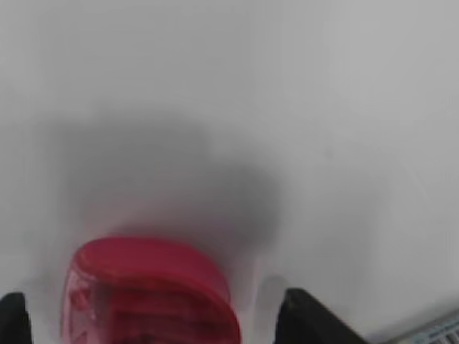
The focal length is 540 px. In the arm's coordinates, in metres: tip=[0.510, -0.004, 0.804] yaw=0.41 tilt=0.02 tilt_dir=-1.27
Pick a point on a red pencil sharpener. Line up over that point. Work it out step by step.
Red pencil sharpener: at (148, 320)
Where the gripper would land: (150, 306)
Gap right in the picture ~ 0.000 m
Gap up in the picture ~ -0.002 m
Picture right, in the arm's axes = (cos(yaw), sin(yaw)) = (cos(0.41), sin(0.41)) = (0.917, 0.399)
Picture up, in the arm's axes = (-sin(yaw), cos(yaw)) = (-0.399, 0.917)
Move = gap right * picture right + gap up * picture up = 0.000 * (0.917, 0.399) + (-0.002) * (-0.399, 0.917) = (0.001, -0.002) m
New position = tip + move = (0.510, -0.004) + (0.001, -0.002) = (0.511, -0.006) m
Length of the move = sqrt(0.001**2 + (-0.002)**2) = 0.002 m
Lined up already (within 0.02 m)? 0.002 < 0.02, so yes
